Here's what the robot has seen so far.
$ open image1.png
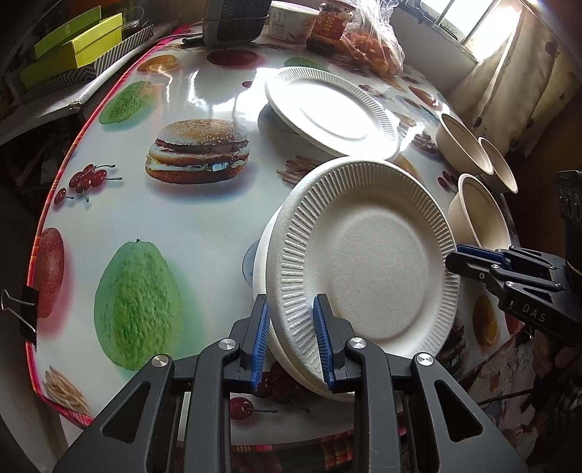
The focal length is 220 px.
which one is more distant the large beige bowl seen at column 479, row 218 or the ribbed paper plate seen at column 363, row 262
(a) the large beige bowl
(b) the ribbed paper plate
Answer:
a
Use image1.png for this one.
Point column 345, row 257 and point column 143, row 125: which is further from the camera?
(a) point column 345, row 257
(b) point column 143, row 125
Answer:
b
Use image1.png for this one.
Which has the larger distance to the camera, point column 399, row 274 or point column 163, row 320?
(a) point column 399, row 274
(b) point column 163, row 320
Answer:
a
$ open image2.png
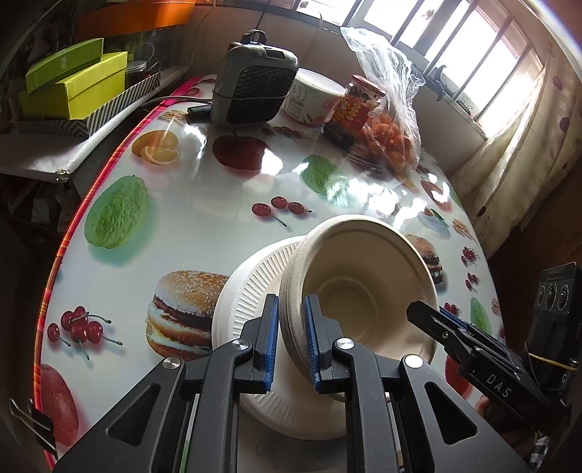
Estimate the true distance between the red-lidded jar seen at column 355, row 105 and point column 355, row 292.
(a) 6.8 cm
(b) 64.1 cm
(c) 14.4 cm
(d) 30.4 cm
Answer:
d
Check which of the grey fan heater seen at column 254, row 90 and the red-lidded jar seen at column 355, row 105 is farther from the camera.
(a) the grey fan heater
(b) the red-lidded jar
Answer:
b
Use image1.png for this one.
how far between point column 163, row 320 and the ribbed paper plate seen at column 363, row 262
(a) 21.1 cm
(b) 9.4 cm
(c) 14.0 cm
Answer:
c
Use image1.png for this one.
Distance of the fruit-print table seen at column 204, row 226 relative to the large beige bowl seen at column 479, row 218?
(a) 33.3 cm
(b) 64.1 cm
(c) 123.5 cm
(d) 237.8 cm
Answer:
a
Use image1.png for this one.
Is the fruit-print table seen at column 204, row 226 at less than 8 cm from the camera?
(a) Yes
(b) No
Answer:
b
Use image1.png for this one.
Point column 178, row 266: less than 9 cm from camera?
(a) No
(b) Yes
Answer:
a
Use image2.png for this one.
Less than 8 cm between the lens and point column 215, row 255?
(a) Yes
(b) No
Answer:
b
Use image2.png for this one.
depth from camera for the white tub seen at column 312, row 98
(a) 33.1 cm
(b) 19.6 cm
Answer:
a
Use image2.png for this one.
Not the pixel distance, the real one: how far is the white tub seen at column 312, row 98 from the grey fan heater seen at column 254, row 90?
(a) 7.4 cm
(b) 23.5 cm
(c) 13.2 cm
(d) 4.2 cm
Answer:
c
